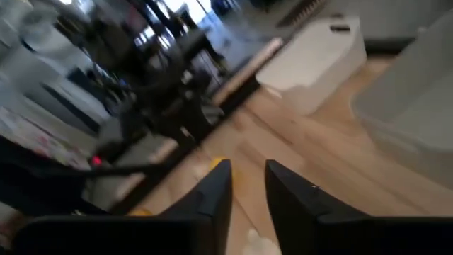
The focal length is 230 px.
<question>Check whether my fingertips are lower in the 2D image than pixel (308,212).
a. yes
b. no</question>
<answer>b</answer>
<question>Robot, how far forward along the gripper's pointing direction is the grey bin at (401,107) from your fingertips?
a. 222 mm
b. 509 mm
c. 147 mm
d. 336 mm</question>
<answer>a</answer>
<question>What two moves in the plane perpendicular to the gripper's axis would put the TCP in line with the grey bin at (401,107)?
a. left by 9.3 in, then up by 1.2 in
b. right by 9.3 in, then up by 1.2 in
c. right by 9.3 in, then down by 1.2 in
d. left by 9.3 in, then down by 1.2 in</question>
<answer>c</answer>
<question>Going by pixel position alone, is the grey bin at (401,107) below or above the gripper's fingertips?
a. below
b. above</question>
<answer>b</answer>
